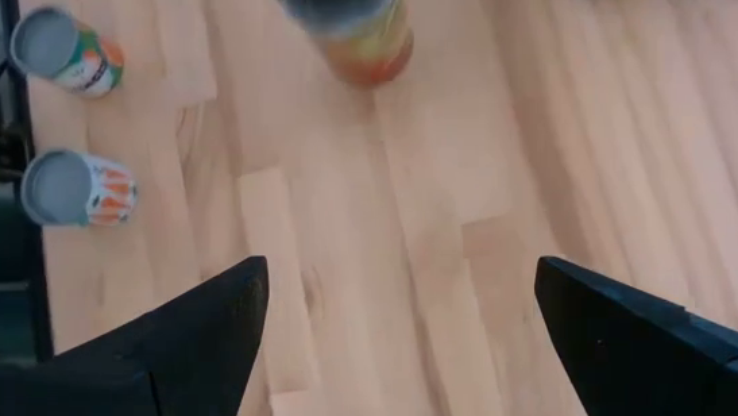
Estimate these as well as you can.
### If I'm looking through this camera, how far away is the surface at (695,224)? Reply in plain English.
About 13.3 inches from the camera.

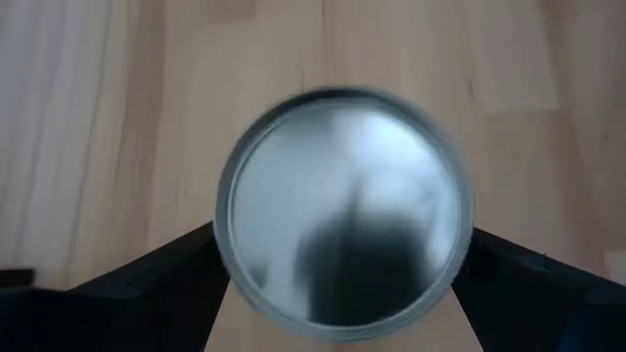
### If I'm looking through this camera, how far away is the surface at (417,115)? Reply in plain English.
About 3.4 inches from the camera.

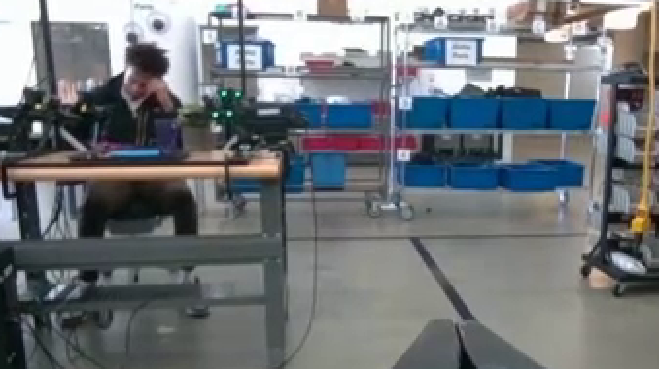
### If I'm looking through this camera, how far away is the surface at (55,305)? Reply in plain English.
About 96.2 inches from the camera.

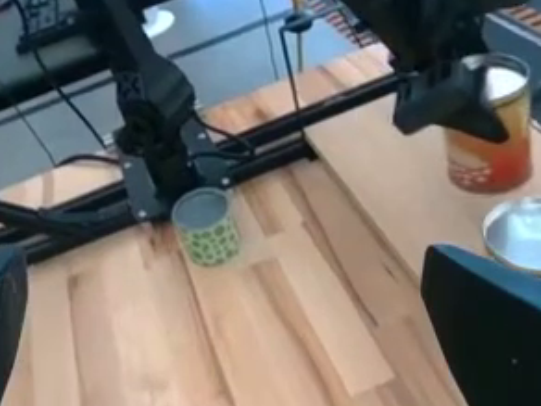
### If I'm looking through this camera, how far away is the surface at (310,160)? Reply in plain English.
About 29.7 inches from the camera.

